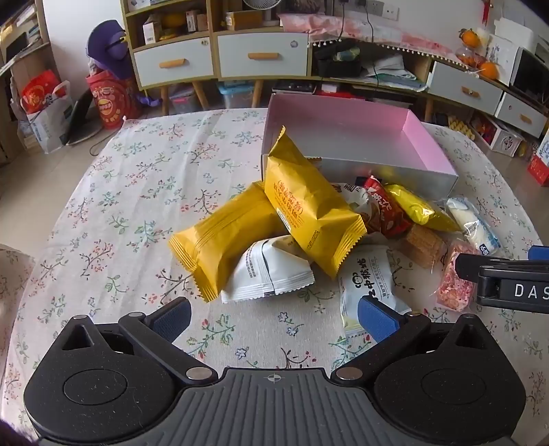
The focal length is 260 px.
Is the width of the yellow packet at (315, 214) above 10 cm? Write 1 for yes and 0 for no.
0

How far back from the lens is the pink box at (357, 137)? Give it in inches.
15.0 in.

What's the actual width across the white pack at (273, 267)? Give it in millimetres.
42 mm.

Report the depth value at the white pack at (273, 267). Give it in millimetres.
190 mm.

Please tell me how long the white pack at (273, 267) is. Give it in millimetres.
63 mm.

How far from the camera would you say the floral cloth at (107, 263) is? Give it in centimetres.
24.6 cm.

